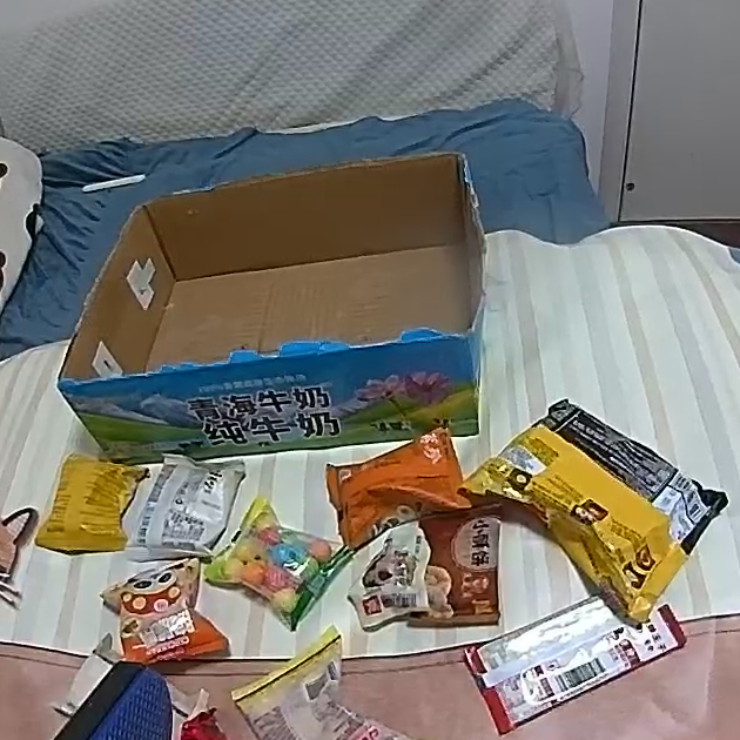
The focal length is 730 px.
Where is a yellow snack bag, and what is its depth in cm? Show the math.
Pixel: (604, 523)
Edges: (503, 450), (667, 583)
Size in the image = √((667 − 503)² + (583 − 450)²) = 211 px
Physical size ≈ 14.7 cm
Distance from the camera = focal length × physical size ÷ size in the image = 730 × 14.7 ÷ 211 = 50.9 cm
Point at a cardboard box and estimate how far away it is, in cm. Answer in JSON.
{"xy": [303, 305], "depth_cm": 68.1}
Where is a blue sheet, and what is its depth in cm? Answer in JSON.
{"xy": [525, 157], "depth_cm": 148.8}
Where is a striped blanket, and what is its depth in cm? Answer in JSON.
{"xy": [643, 327], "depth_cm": 61.0}
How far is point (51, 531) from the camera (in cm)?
52.4
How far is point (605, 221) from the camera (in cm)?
140.0
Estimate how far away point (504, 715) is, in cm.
44.4
